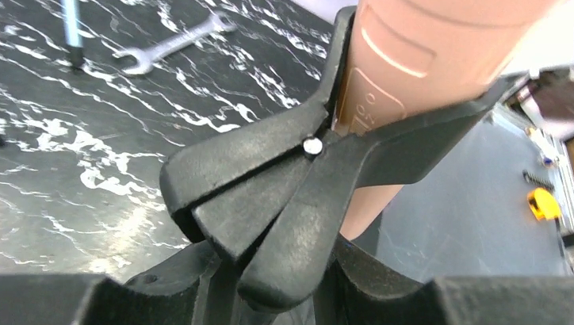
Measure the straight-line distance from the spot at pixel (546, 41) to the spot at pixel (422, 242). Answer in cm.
29.4
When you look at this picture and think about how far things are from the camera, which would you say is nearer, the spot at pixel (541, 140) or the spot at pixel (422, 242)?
spot at pixel (422, 242)
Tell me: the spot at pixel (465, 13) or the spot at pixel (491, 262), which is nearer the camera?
spot at pixel (465, 13)
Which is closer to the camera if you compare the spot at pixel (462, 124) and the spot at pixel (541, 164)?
spot at pixel (462, 124)
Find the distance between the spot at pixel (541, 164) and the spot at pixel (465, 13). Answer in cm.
87.1
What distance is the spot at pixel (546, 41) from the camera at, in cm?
36.0
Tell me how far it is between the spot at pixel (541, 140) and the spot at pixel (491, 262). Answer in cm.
42.3
